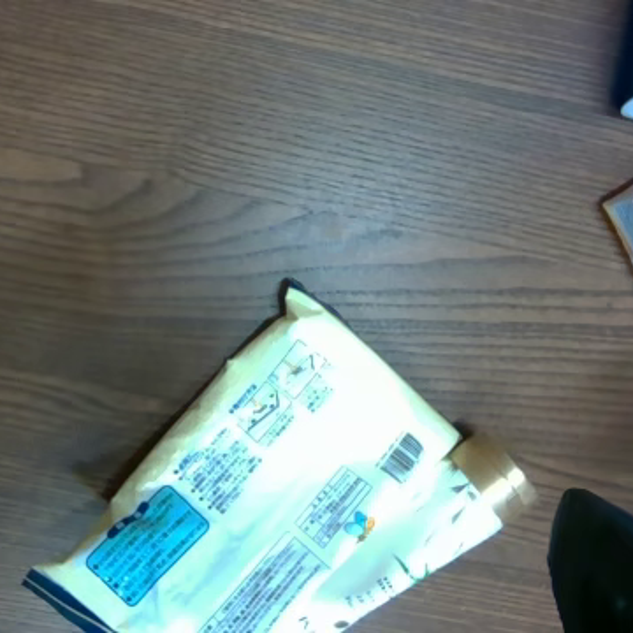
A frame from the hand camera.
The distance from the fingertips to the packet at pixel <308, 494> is 23 cm.
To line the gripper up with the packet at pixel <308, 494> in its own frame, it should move 4 cm to the right and 15 cm down.
